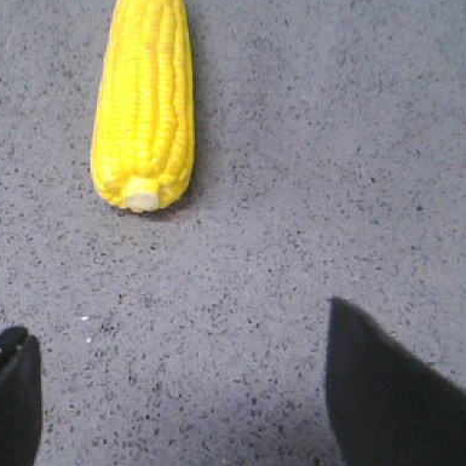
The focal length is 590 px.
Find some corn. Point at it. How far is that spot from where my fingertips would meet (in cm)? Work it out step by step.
Where the fingertips would meet: at (190, 366), depth: about 11.7 cm
Corn: at (143, 150), depth: about 27.4 cm
Ahead = object depth - fingertip depth = 27.4 - 11.7 = 15.7 cm
Right of the fingertips: about -1.8 cm
Down from the fingertips: about -5.6 cm
Total distance = sqrt(ahead^2 + right^2 + down^2) = sqrt(15.7^2 + (-1.8)^2 + (-5.6)^2) = 16.8 cm
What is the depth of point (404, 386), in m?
0.086
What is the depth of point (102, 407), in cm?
25.4
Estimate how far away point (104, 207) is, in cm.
30.8
